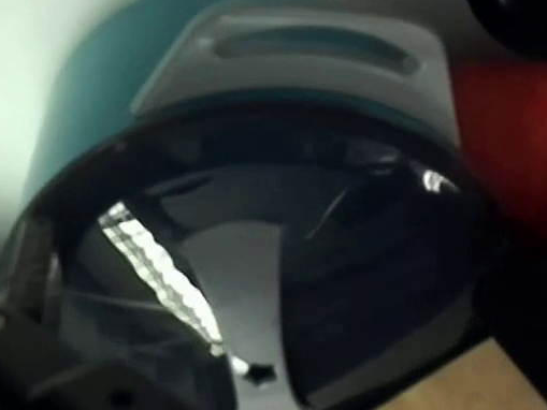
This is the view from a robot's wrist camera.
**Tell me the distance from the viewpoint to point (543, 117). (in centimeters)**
20.9

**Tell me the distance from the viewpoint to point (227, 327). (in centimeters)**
15.1

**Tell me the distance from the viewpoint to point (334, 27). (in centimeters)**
14.0

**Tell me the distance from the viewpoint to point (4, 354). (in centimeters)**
10.5

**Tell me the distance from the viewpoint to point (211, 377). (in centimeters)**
15.6

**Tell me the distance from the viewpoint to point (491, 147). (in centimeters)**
20.9

